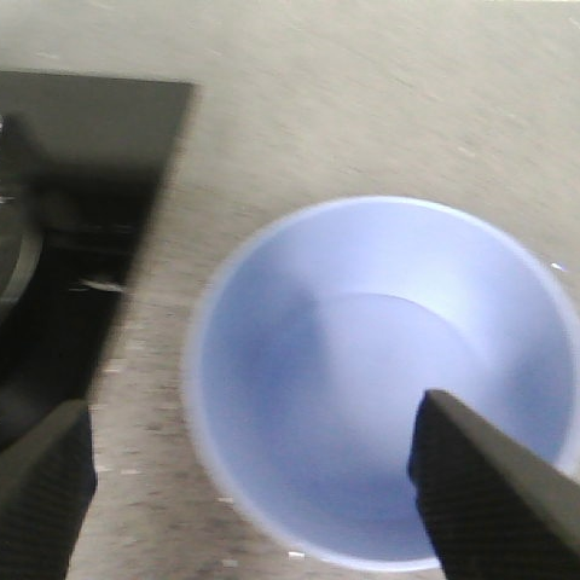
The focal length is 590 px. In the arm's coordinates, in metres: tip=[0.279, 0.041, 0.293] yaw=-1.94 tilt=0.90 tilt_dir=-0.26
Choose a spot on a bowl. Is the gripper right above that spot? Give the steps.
Bowl: at (364, 302)
Where the gripper would land: (300, 518)
Offset right in the image ≈ 0.035 m
Offset up in the image ≈ 0.107 m
Image right, in the arm's axes = (cos(yaw), sin(yaw)) = (cos(-1.94), sin(-1.94)) = (-0.361, -0.933)
Image up, in the arm's axes = (-sin(yaw), cos(yaw)) = (0.933, -0.361)
Move = offset right × image right + offset up × image up = 0.035 × (-0.361, -0.933) + 0.107 × (0.933, -0.361) = (0.087, -0.071) m
New position = tip + move = (0.279, 0.041) + (0.087, -0.071) = (0.366, -0.030) m
Distance to move = √(0.087² + (-0.071)²) = 0.112 m
Lined up (within 0.02 m)? 0.112 ≥ 0.02, so no
